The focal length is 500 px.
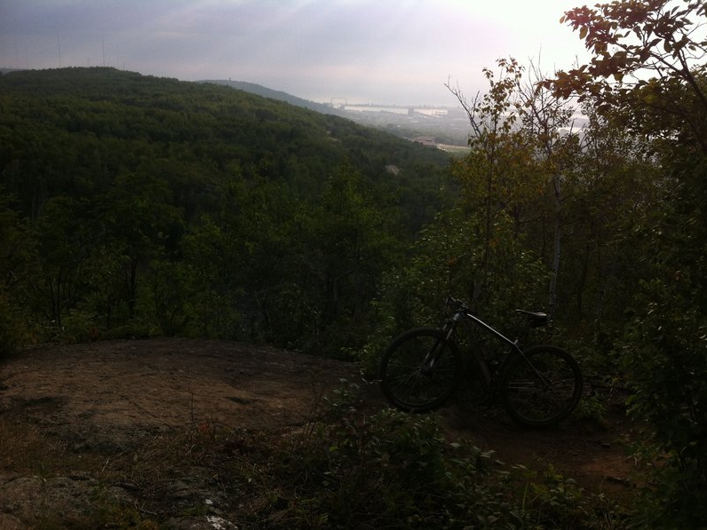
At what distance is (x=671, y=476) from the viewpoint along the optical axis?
2391mm

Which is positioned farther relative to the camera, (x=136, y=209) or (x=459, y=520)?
(x=136, y=209)

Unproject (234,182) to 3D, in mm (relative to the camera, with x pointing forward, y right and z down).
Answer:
(20609, -4960, -3428)

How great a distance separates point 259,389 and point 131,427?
4.54ft

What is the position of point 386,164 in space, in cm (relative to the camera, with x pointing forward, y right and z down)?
(6209, 416, -1255)

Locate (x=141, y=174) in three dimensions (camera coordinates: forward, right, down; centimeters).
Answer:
(1797, -767, -328)

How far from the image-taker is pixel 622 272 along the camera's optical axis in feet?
42.3

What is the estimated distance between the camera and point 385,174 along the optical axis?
172ft

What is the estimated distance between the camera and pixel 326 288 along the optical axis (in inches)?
733

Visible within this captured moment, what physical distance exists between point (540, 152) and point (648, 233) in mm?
6554

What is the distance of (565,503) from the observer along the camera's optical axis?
3.25 metres

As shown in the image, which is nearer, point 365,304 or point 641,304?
point 641,304

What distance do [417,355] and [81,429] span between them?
288 centimetres

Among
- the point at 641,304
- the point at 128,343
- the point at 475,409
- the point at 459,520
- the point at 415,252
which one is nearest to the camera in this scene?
the point at 459,520

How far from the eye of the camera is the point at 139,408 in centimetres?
412

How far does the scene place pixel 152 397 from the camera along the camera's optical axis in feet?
14.4

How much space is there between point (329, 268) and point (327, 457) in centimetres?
1581

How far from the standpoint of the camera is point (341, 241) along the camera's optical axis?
19187mm

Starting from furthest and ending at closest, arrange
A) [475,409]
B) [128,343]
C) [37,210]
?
[37,210] → [128,343] → [475,409]

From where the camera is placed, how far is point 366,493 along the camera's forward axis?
9.14 feet

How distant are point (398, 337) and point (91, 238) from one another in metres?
15.5

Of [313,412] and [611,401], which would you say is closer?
[313,412]

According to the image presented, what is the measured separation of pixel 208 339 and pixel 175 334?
4682 millimetres
